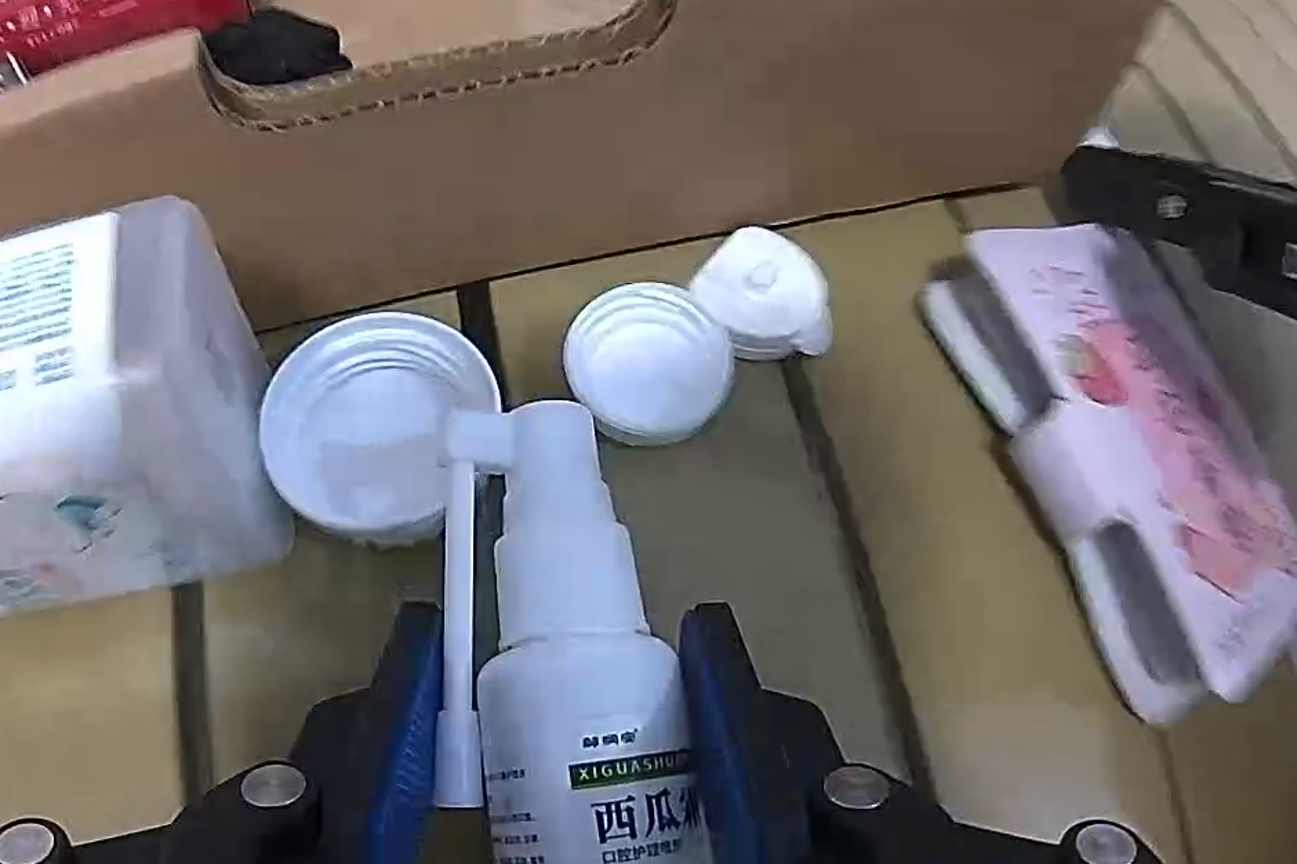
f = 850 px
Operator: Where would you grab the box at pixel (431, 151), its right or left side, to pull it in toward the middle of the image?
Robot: Right.
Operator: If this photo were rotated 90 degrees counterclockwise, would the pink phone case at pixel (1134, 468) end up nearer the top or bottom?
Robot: Top.
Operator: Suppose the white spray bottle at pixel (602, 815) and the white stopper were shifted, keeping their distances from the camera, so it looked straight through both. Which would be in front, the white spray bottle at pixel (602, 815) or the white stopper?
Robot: The white spray bottle.
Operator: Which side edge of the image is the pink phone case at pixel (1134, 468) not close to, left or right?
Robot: Left.
